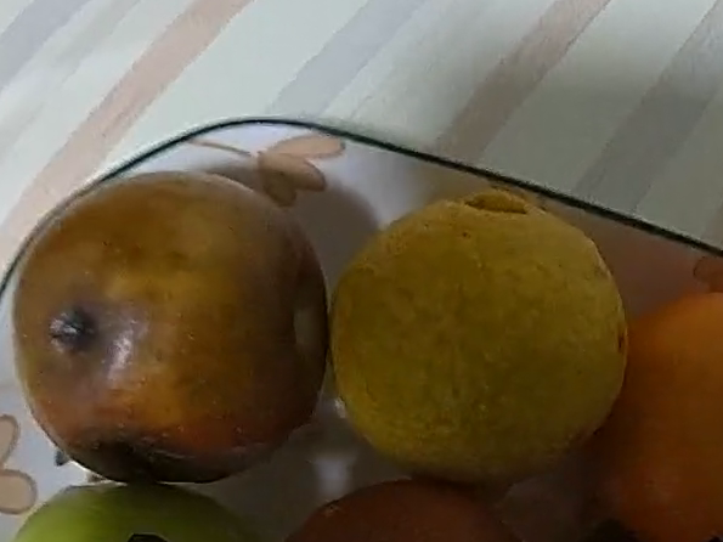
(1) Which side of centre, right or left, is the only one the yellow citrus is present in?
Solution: Right
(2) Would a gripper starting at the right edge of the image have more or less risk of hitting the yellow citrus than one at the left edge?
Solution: More
